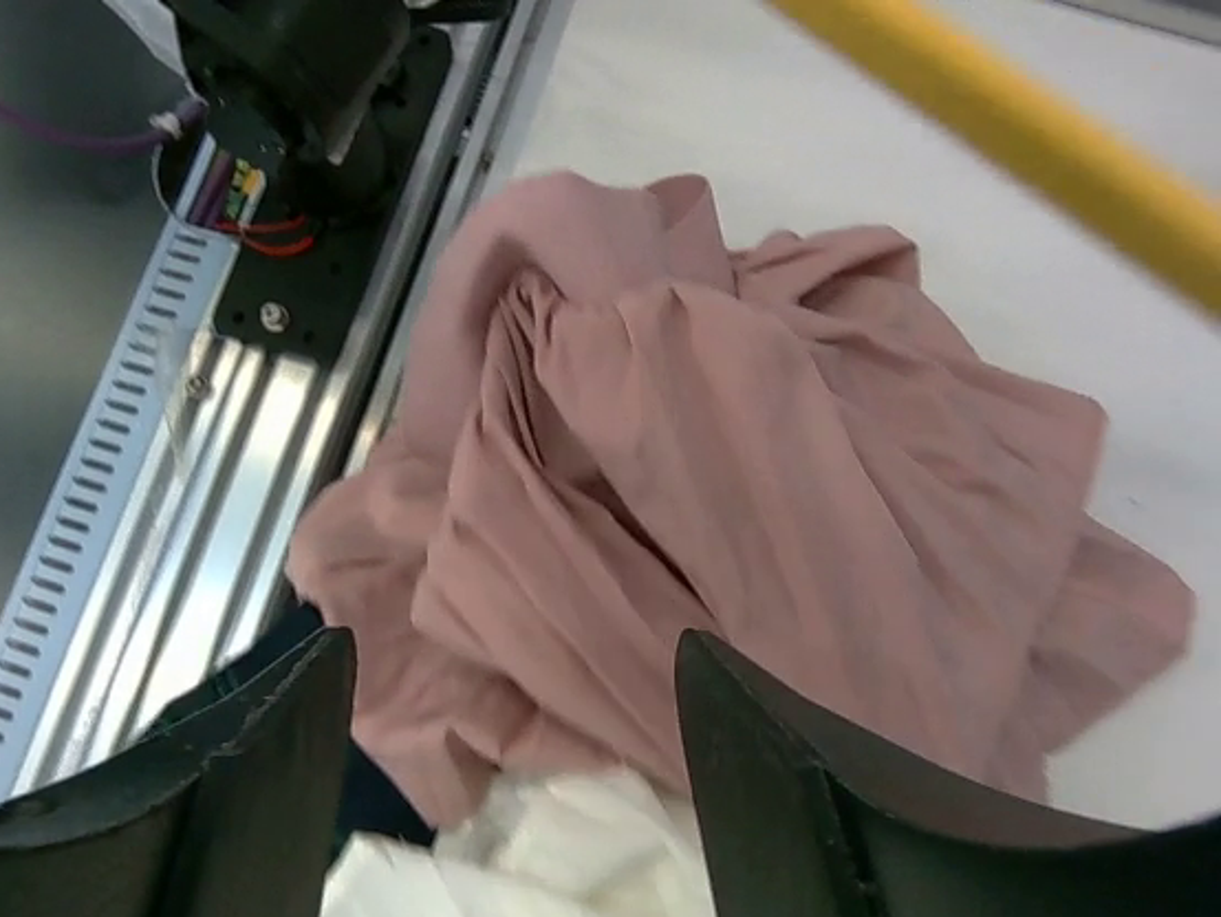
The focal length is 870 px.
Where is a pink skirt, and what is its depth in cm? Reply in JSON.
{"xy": [737, 441], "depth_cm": 25.1}
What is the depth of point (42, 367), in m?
0.458
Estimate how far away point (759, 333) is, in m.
0.245
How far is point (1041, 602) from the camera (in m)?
0.324
